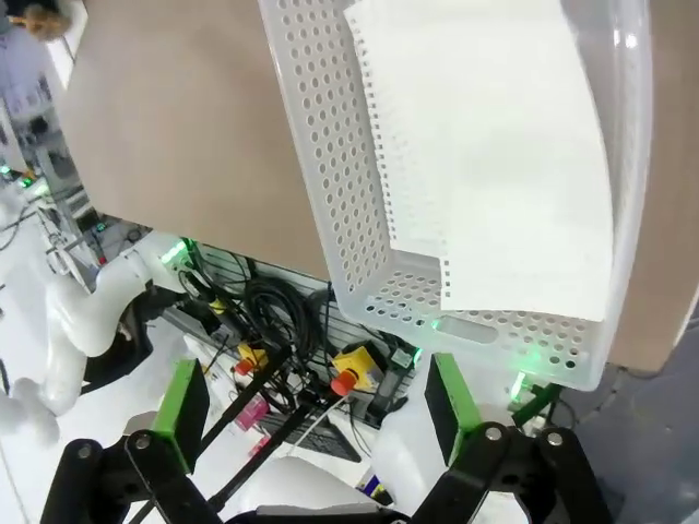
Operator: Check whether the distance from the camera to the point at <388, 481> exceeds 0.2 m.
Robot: Yep
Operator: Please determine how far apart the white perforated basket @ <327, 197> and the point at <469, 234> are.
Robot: The distance is about 0.11 m.
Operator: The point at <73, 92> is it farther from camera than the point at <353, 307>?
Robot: Yep
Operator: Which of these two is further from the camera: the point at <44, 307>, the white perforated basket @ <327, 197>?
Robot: I'd go with the point at <44, 307>.
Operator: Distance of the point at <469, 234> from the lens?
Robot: Its depth is about 0.30 m.
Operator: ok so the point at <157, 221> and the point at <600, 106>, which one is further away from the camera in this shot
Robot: Probably the point at <157, 221>.
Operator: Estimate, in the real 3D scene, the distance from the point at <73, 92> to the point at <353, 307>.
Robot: Close to 0.76 m.
